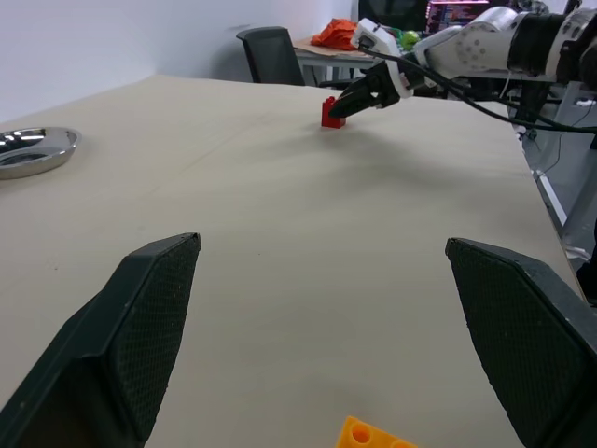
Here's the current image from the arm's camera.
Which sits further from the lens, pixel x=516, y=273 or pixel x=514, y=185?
Pixel x=514, y=185.
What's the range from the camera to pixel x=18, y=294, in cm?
About 28.1 cm.
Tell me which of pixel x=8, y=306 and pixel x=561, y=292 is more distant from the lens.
Pixel x=8, y=306.
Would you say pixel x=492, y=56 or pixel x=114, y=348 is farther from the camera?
Pixel x=492, y=56.
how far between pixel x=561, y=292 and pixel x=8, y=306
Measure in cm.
About 33.5 cm.
